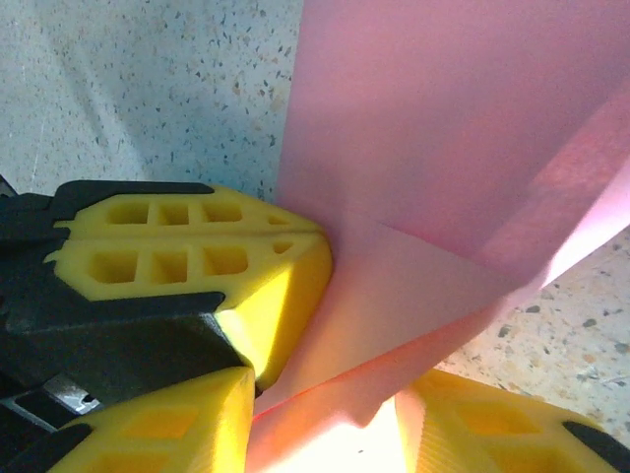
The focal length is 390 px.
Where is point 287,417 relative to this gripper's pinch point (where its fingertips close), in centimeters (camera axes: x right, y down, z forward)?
(-0.9, 1.4, 1.2)

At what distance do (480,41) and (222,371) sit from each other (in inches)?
3.59

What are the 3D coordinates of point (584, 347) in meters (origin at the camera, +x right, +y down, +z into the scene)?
(0.054, 0.021, 0.076)

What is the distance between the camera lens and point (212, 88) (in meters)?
0.139

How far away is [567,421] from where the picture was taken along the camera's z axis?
0.208 feet

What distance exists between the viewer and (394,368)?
8.9 cm

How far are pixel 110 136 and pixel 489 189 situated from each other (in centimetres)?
18.4

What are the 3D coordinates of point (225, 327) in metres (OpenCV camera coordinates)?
(-0.019, 0.018, 0.079)

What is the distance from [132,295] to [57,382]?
27mm

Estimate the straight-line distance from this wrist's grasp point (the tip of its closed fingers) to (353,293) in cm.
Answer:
2.4

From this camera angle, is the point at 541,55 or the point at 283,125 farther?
the point at 283,125

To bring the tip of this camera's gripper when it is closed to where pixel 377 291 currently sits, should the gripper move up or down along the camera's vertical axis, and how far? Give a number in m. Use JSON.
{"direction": "up", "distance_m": 0.022}

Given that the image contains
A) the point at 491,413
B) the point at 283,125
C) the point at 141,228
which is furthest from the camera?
the point at 283,125

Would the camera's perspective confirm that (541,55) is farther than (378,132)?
No

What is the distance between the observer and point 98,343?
72 mm

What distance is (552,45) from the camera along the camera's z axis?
0.074 m

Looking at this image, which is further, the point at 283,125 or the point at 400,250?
the point at 283,125

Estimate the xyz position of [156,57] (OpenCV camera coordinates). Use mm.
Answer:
(-67, -77, 160)

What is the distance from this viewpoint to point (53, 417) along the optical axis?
0.087 m

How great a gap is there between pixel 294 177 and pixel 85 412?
0.082 m

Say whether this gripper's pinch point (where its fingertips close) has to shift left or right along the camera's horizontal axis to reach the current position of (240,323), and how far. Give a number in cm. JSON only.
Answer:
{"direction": "left", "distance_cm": 1.7}

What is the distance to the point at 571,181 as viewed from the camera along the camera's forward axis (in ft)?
0.245

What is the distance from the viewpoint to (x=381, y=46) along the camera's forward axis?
0.096m

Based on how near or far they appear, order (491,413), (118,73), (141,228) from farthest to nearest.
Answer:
(118,73) → (141,228) → (491,413)

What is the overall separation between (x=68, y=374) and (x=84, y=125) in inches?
7.23

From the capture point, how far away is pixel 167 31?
0.153m
